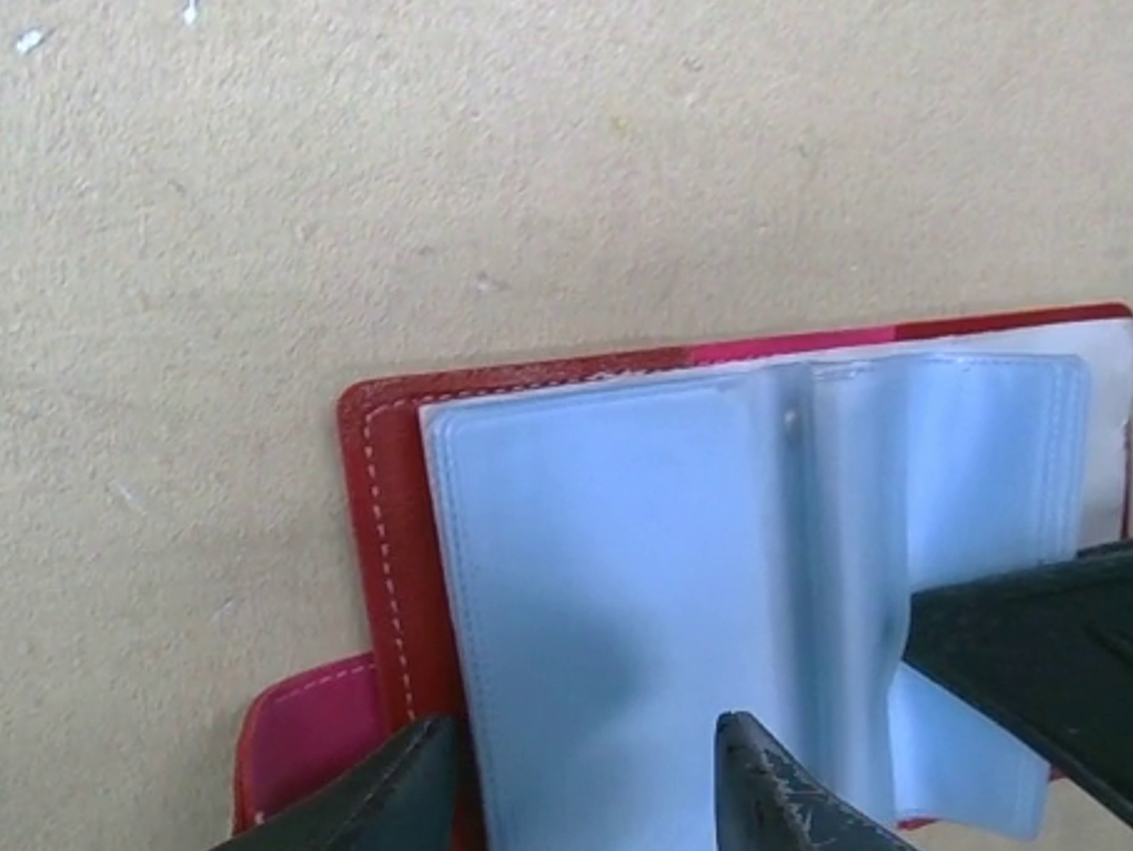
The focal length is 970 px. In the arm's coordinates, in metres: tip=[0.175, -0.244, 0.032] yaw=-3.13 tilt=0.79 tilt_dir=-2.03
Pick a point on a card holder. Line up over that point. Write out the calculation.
Card holder: at (682, 550)
Spot straight below the gripper: (556, 715)
Gap right in the picture ≈ 0.022 m
Gap up in the picture ≈ 0.026 m
Picture right, in the arm's axes = (cos(yaw), sin(yaw)) = (cos(-3.13), sin(-3.13)) = (-1.000, -0.012)
Picture up, in the arm's axes = (-sin(yaw), cos(yaw)) = (0.012, -1.000)
Move = gap right × picture right + gap up × picture up = 0.022 × (-1.000, -0.012) + 0.026 × (0.012, -1.000) = (-0.022, -0.026) m
Target = tip + move = (0.175, -0.244) + (-0.022, -0.026) = (0.153, -0.270) m
Distance to move = √((-0.022)² + (-0.026)²) = 0.034 m
Lined up already (within 0.02 m)? 0.034 ≥ 0.02, so no
